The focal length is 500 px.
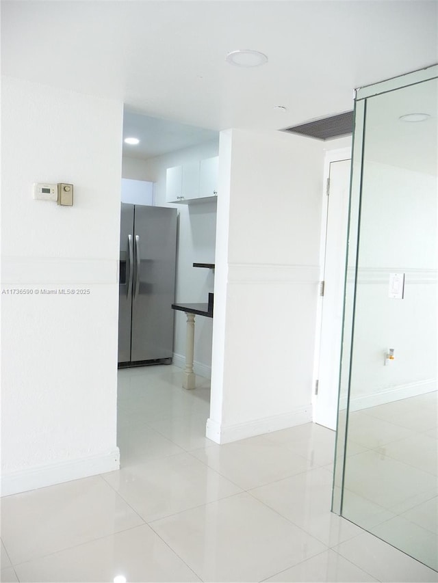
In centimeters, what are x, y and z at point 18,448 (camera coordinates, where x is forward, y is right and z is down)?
(259, -105, 82)

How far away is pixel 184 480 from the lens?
2.84 meters

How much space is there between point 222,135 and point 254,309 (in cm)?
120

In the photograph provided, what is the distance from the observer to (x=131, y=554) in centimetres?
214

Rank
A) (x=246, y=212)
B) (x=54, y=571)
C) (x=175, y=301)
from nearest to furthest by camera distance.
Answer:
(x=54, y=571) → (x=246, y=212) → (x=175, y=301)

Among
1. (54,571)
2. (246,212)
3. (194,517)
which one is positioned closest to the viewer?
(54,571)

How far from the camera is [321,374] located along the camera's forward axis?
12.6 feet

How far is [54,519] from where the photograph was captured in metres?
2.38

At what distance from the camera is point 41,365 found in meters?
2.64

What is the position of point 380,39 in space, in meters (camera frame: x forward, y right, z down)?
(1.87, 0.61, -0.95)

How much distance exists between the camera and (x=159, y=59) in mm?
2119

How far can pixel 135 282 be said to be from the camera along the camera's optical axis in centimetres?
522

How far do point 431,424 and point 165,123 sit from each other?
3333 millimetres

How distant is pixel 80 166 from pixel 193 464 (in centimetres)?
187

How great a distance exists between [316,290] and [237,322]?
783 millimetres

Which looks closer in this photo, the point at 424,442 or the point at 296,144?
the point at 424,442

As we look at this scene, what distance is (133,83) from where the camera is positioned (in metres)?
2.44

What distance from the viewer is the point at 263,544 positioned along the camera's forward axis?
7.38ft

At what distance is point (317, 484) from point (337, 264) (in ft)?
5.28

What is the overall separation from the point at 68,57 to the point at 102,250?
3.34 ft

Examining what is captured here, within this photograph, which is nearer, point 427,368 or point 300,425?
point 427,368

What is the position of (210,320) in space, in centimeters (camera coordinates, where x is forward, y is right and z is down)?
(505, -9, 29)

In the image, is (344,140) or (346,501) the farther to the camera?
(344,140)
